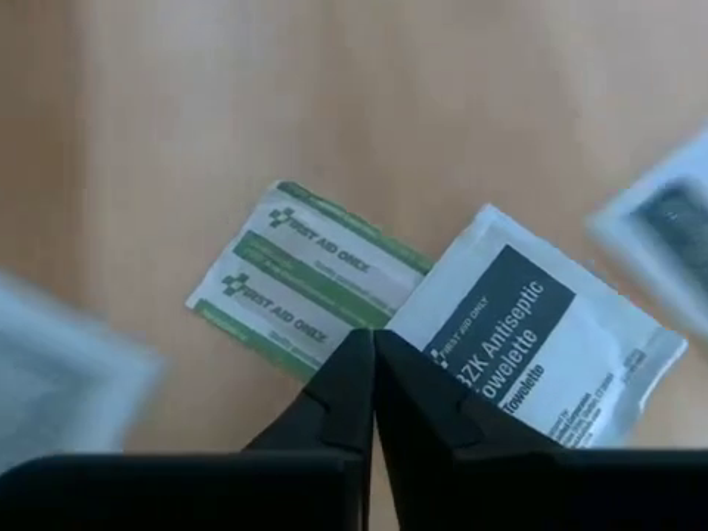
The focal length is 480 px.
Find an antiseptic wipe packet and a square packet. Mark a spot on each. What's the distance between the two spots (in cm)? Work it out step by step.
Antiseptic wipe packet: at (515, 317), depth ≈ 11.1 cm
Square packet: at (695, 227), depth ≈ 11.9 cm
Gap across the image ≈ 5.3 cm
Depth gap = 11.9 − 11.1 = 0.8 cm
Total distance = √(gap across the image² + depth gap²) = √(5.3² + 0.8²) = 5.4 cm
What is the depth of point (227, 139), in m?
0.116
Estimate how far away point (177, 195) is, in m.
0.112
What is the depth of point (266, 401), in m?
0.102
